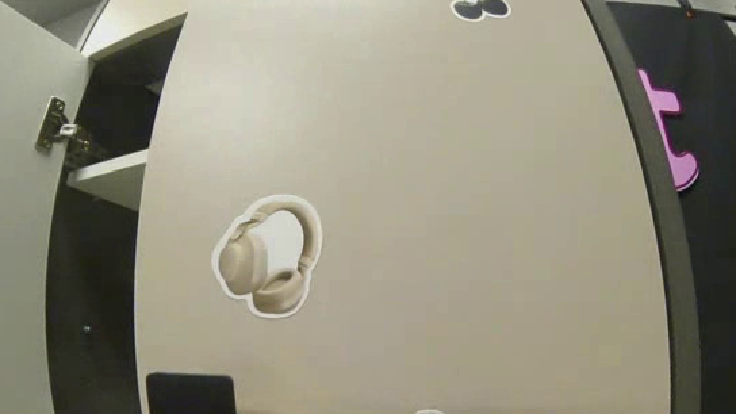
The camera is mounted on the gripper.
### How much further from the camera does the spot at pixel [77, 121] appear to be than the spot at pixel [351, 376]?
0.201 m.

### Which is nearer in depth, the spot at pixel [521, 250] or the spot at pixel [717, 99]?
The spot at pixel [521, 250].

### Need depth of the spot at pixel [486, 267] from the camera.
0.196 m.

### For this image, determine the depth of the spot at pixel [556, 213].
0.202 m.

